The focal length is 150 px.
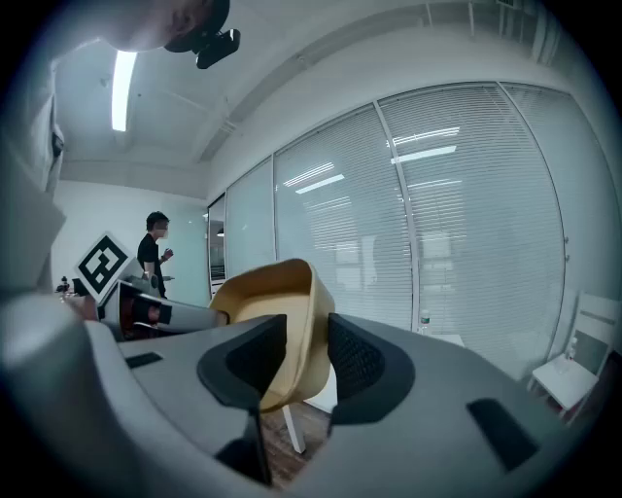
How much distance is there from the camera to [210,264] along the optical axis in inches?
99.05

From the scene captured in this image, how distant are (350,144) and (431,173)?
0.582m

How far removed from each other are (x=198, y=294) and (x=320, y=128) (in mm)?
3301

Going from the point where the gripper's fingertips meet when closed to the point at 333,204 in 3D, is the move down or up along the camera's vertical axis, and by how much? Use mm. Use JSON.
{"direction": "up", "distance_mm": 349}

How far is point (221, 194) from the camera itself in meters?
2.033

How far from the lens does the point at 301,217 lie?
1163mm

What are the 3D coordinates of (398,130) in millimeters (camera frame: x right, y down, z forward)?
(572, -762, 733)

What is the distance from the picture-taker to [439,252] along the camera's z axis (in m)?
0.643

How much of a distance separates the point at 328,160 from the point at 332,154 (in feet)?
0.198

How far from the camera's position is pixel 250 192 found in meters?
1.571

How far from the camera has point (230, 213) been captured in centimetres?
184.5

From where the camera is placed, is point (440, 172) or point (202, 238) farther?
point (202, 238)

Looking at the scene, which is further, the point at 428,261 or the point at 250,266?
the point at 250,266

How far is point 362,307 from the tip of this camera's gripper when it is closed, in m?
0.916

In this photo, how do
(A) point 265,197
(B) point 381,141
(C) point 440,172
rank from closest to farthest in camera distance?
(C) point 440,172 → (B) point 381,141 → (A) point 265,197

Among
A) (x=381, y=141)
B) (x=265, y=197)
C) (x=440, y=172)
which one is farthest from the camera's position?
(x=265, y=197)

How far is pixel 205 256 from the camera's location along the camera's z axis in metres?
2.511

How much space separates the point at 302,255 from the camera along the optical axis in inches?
45.58

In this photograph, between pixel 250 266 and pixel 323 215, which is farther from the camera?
pixel 250 266

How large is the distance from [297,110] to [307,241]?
52.28 inches

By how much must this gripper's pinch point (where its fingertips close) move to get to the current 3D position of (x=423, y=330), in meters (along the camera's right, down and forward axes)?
(0.515, 0.329, 0.415)

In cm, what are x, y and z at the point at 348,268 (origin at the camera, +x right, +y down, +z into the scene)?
(24.1, 14.8, 95.0)

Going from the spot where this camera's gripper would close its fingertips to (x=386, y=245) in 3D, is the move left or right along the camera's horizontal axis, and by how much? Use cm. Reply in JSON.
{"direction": "right", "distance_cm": 44.8}

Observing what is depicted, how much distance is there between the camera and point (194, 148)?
6.286ft

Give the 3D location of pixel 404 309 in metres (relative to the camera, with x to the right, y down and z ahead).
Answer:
(0.545, 0.372, 0.741)

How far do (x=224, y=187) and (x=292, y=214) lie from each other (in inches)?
58.95

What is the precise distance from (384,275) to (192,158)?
11.644ft
